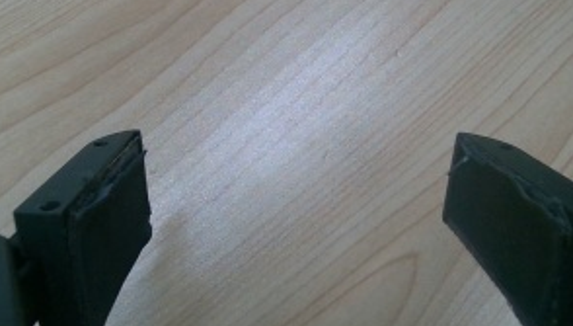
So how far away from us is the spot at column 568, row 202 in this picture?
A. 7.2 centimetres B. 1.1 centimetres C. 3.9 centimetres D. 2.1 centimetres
A. 7.2 centimetres
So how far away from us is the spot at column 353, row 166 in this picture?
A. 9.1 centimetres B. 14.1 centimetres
B. 14.1 centimetres
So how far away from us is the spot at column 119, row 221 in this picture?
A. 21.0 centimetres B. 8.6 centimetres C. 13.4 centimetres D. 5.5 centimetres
B. 8.6 centimetres
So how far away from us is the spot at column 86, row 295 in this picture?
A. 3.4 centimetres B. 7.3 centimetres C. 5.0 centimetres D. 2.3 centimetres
B. 7.3 centimetres
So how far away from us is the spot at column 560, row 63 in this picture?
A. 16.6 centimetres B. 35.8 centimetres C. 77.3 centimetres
A. 16.6 centimetres
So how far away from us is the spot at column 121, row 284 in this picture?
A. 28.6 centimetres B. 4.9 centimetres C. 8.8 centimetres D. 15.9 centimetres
C. 8.8 centimetres
